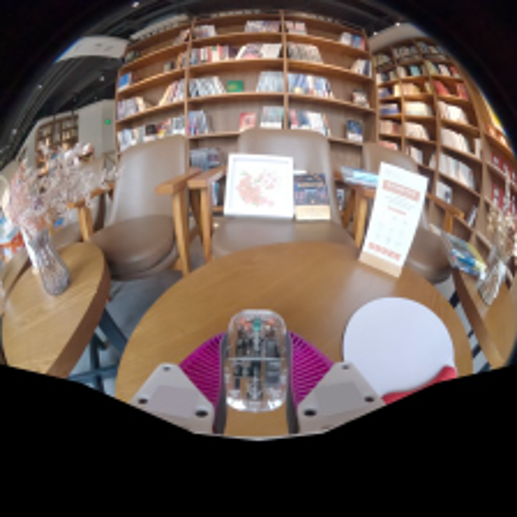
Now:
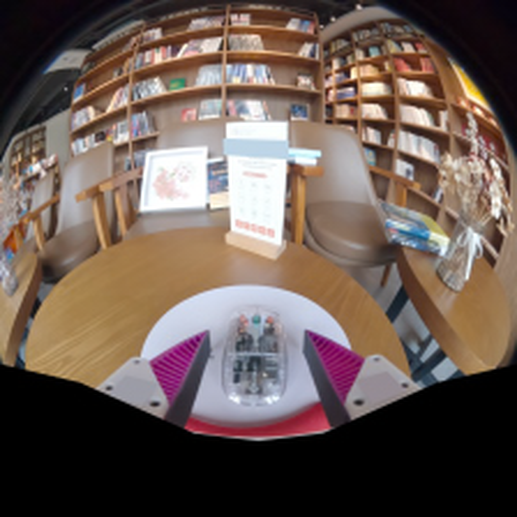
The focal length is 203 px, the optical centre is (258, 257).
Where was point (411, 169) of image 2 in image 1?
[450, 192]
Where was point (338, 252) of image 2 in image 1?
hidden
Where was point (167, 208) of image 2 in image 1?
[253, 214]
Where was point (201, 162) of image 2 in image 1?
[287, 172]
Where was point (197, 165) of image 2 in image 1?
[282, 174]
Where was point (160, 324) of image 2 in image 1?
[348, 330]
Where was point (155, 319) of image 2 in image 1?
[340, 327]
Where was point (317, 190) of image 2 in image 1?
hidden
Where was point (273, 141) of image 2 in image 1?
[415, 190]
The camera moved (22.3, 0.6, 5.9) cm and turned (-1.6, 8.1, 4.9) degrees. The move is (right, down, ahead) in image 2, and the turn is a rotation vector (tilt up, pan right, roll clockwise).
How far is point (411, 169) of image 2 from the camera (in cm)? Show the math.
Match in image 1: (450, 192)
Lens distortion: too large to triangulate
Depth by eye ≈ 155.4 cm
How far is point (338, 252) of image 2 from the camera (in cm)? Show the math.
Match in image 1: hidden, so can't triangulate
Depth by eye ≈ 62.8 cm
